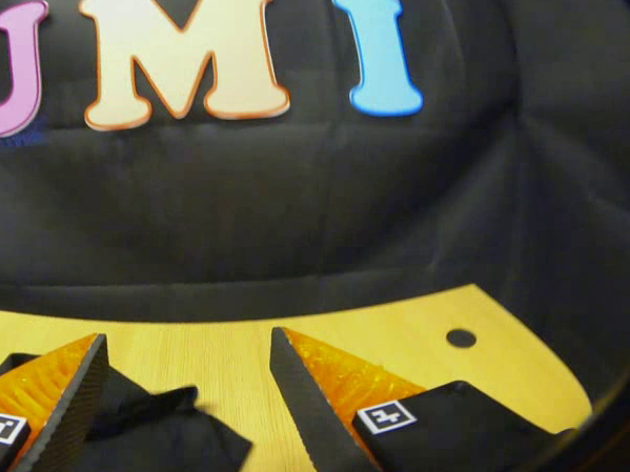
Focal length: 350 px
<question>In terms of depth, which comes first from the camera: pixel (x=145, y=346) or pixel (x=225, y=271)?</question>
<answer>pixel (x=145, y=346)</answer>
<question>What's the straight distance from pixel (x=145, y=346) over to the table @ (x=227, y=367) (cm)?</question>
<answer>12.1 centimetres</answer>
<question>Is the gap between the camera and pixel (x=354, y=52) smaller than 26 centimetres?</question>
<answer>no</answer>
